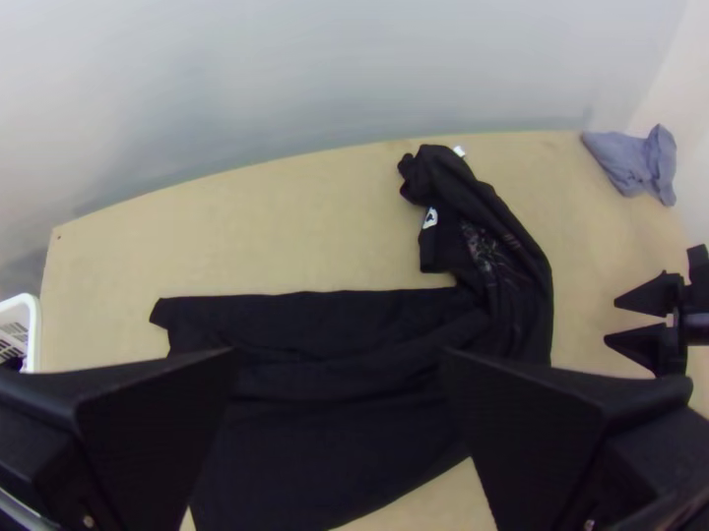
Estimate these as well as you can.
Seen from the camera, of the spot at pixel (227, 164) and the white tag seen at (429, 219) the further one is the spot at pixel (227, 164).
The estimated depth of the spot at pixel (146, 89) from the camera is 40.5 centimetres.
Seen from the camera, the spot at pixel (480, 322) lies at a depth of 31.8 centimetres.
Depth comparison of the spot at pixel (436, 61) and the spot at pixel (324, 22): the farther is the spot at pixel (436, 61).
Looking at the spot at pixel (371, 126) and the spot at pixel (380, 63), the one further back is the spot at pixel (371, 126).
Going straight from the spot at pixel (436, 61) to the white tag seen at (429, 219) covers 33.7 centimetres.
